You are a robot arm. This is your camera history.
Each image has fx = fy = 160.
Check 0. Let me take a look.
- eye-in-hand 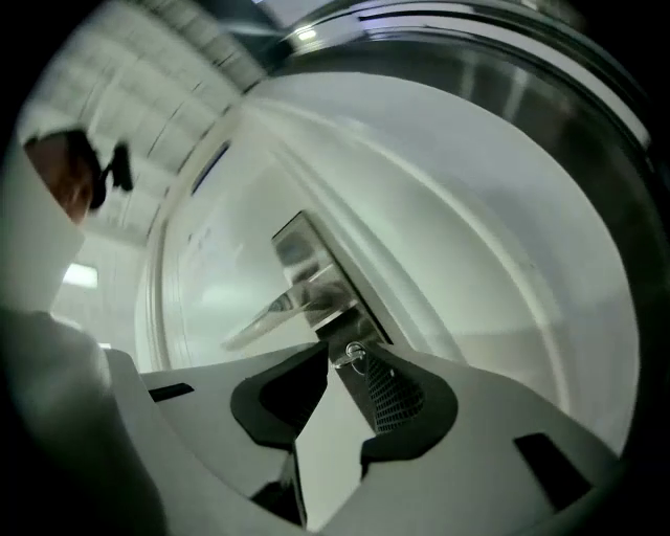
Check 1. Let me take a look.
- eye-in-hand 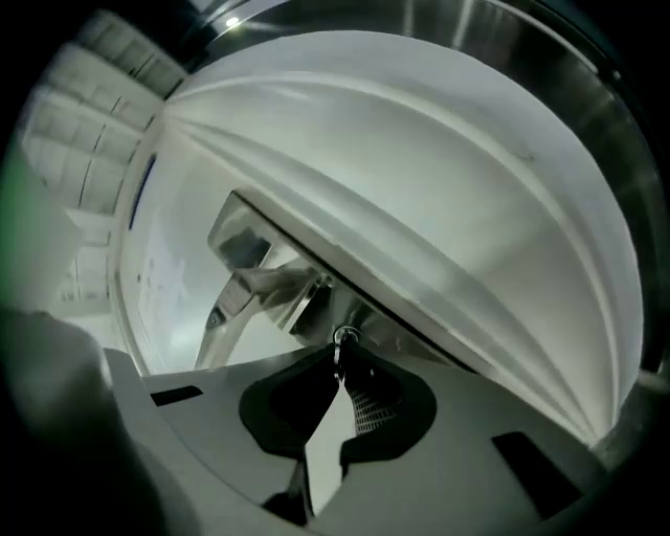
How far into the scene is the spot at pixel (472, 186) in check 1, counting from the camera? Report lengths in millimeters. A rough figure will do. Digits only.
65
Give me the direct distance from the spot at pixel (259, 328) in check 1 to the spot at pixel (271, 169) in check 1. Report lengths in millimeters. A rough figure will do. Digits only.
149
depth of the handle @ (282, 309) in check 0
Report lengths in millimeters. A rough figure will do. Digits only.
128
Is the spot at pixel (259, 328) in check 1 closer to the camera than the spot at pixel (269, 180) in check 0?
Yep
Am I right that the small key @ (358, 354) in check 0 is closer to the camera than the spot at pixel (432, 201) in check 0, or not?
Nope
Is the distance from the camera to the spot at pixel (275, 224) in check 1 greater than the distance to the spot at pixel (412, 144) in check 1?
Yep
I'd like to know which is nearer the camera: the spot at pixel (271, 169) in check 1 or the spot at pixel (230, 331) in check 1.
spot at pixel (230, 331) in check 1
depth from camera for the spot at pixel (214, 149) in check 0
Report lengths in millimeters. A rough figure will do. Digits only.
541
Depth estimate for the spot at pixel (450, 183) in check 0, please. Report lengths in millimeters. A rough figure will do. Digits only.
104
